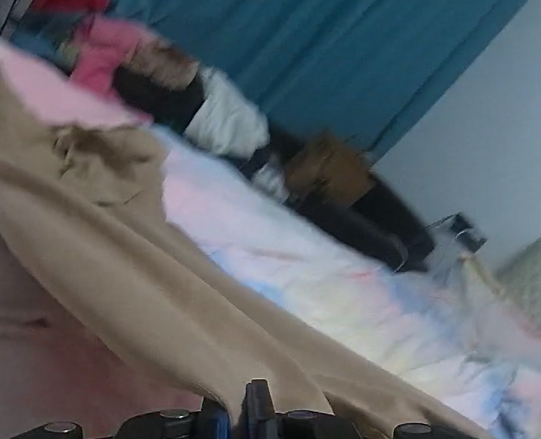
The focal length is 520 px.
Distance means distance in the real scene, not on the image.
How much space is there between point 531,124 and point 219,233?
1.724m

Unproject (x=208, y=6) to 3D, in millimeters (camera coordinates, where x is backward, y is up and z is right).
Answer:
(-1782, 777, -215)

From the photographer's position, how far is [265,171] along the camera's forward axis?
181.6cm

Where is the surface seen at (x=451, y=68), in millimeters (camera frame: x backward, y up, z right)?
(-2277, 712, 844)

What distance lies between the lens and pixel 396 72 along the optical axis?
2199 mm

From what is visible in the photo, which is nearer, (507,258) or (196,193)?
(196,193)

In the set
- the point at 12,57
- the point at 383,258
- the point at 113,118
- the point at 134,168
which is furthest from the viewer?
the point at 383,258

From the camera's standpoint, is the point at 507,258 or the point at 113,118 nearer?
the point at 113,118

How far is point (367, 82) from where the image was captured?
218.8 centimetres

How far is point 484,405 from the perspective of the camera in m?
0.947

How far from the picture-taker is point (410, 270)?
6.249 feet

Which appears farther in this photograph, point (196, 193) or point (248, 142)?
point (248, 142)

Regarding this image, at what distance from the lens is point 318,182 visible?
6.731 feet

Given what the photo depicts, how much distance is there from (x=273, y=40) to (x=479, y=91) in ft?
3.171

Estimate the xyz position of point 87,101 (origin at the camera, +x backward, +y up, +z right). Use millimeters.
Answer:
(-773, 190, -283)

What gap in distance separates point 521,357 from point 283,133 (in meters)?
1.283

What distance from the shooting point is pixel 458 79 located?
231.1cm

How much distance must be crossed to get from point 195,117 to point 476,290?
1030 millimetres

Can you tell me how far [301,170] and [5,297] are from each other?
5.854 ft

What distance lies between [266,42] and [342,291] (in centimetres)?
128.0

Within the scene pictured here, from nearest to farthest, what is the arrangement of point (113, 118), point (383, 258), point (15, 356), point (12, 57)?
1. point (15, 356)
2. point (12, 57)
3. point (113, 118)
4. point (383, 258)

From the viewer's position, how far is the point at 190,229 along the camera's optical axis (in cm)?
70.0

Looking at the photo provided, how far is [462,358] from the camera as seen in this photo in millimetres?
1025
